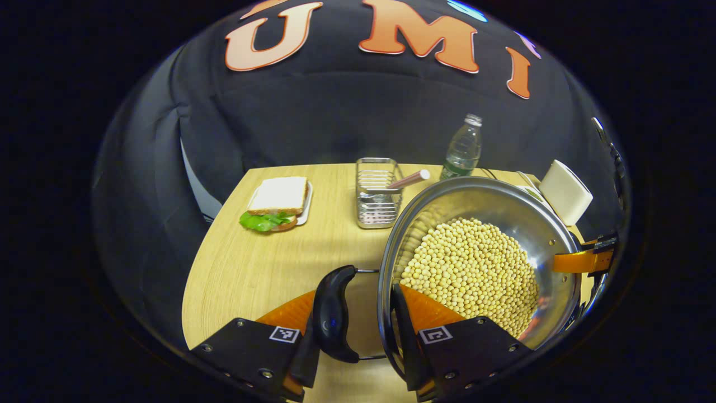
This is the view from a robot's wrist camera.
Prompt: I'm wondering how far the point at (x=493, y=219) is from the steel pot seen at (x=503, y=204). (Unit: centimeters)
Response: 2.9 centimeters

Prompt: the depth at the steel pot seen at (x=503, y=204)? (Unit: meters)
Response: 0.192 meters

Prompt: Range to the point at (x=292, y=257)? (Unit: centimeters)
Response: 24.0 centimeters

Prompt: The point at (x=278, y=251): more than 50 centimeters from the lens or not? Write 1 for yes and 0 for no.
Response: 0

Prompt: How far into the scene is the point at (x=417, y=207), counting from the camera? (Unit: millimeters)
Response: 162 millimeters

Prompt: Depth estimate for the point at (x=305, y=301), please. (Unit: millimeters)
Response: 108 millimeters

